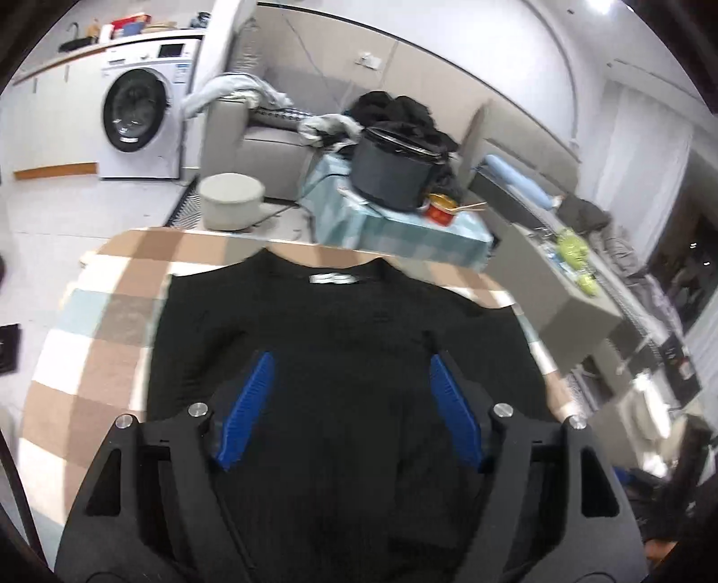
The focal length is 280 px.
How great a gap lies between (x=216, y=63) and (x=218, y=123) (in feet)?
1.61

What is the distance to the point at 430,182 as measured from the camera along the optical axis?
2.997ft

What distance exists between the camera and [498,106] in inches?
81.96

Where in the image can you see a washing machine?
(139, 116)

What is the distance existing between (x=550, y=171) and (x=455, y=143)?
2116 mm

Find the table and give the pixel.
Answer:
(102, 323)

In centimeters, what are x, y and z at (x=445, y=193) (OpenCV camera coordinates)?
(44.1, -42.3, 121.6)

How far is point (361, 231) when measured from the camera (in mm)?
894

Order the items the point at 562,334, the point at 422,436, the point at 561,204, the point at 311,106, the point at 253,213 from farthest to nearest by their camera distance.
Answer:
the point at 561,204, the point at 311,106, the point at 253,213, the point at 562,334, the point at 422,436

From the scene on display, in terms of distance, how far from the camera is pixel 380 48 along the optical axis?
5.527 feet

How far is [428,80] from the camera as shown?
1939mm

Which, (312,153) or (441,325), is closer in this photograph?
(441,325)

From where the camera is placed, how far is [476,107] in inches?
85.11

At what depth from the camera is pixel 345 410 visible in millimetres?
237

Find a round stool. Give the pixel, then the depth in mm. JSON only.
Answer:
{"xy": [231, 201], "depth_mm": 1088}

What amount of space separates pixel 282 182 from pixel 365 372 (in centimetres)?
136.6

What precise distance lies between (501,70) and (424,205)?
7.828 ft

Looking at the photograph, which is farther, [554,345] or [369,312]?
[554,345]

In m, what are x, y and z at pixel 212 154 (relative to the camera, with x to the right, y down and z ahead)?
(-0.751, -0.691, 1.251)

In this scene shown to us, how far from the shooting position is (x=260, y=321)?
284 millimetres
